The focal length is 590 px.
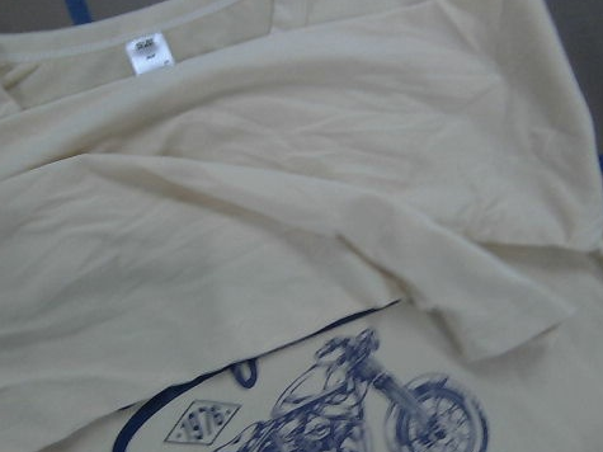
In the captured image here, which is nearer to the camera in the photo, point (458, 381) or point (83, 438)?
point (83, 438)

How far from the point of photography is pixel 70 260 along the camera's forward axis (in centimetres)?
29.6

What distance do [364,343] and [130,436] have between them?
0.123 meters

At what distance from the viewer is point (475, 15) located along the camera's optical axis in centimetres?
33.2

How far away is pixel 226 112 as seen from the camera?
0.314m

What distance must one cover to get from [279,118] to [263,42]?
42mm

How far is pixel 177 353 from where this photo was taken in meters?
0.286

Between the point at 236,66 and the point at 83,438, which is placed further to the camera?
the point at 236,66

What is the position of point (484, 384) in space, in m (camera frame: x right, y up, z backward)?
(0.095, -0.082, -0.304)

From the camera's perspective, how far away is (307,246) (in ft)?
0.985

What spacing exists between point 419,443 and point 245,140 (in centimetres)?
18.0

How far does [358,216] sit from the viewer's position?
11.68 inches

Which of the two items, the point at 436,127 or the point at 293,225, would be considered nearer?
the point at 293,225

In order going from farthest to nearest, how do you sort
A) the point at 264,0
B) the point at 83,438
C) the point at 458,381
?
the point at 264,0 > the point at 458,381 > the point at 83,438

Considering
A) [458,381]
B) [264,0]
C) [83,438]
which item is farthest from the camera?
[264,0]

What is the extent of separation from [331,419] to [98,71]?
216mm

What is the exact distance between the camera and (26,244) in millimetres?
296

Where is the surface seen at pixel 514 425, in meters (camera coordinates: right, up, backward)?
(0.110, -0.103, -0.302)

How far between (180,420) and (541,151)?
0.235m

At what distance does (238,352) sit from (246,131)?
0.115 meters

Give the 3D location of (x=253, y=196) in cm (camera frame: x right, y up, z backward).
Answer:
(-2.5, 1.5, -30.3)

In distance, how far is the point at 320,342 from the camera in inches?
11.78

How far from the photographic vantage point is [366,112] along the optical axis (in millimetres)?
320
